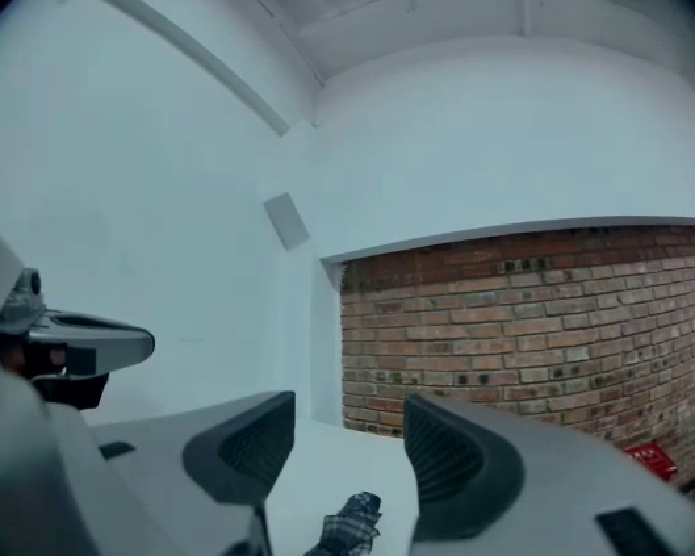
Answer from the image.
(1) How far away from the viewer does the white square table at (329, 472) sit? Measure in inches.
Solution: Maybe 13.4 inches.
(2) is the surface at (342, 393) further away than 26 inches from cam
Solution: yep
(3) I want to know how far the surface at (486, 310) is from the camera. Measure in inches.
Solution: Roughly 25.8 inches from the viewpoint.
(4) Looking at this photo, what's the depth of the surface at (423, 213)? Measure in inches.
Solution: Estimated at 27.7 inches.
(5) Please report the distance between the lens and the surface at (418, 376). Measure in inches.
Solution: It's roughly 27.7 inches from the lens.
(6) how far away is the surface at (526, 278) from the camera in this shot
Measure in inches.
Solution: 24.0 inches, roughly.
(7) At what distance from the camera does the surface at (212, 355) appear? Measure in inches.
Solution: 20.4 inches, roughly.
